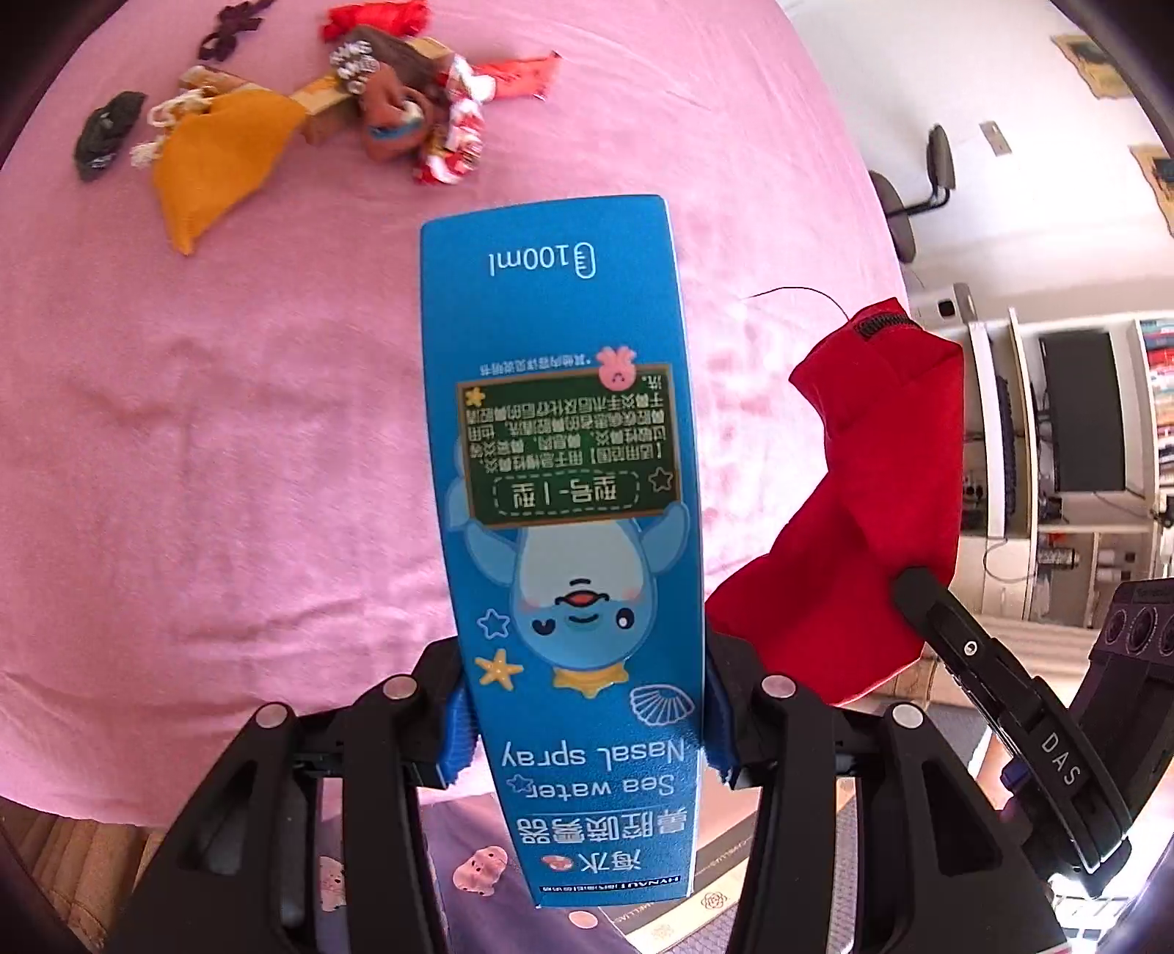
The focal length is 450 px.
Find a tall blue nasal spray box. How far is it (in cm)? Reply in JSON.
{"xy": [556, 372], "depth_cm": 7.3}
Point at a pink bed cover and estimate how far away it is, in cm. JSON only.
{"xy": [218, 511], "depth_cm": 19.2}
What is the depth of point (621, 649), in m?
0.079
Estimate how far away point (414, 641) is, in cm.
24.5
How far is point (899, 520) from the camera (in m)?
0.124
